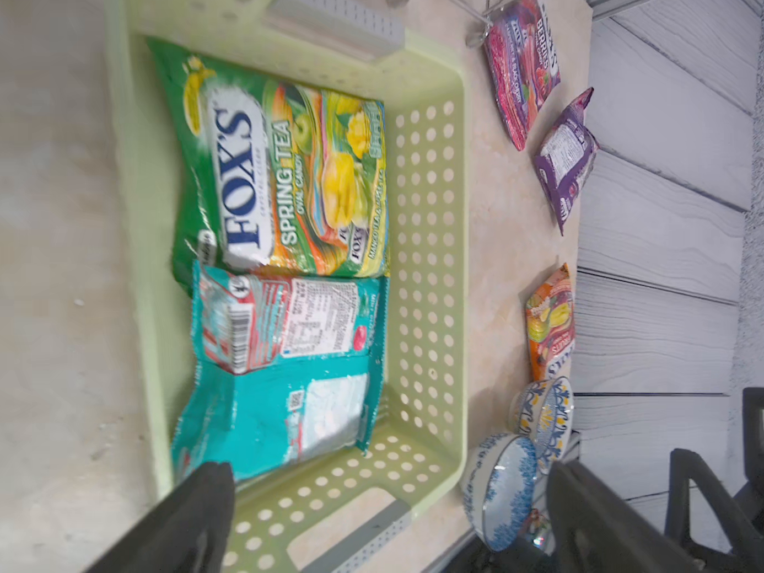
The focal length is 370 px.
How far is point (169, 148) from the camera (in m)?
0.210
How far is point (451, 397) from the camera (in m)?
0.280
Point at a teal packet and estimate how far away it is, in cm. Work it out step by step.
Position in the image: (262, 417)
Opposite edges: (272, 469), (289, 277)
Size in the image = sqrt((289 - 272)^2 + (469 - 277)^2) = 193 px
Actual size: about 11.8 cm
Depth = focal length * actual size / size in the image = 370 * 11.8 / 193 = 22.6 cm
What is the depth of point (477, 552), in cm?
44.6
